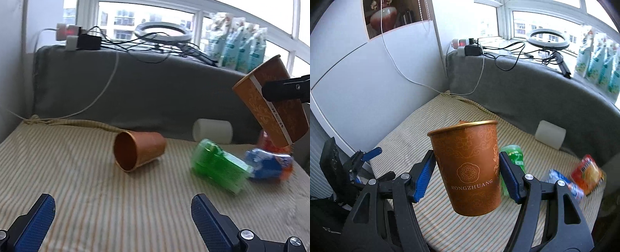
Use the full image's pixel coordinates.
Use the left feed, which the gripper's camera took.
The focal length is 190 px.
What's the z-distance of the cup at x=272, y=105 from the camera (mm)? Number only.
164
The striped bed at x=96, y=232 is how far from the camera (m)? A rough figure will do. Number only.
0.21
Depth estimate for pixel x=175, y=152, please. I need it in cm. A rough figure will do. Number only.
43
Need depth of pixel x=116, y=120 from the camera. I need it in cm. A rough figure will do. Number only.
51
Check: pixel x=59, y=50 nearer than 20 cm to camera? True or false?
false
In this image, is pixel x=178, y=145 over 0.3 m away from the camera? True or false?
true
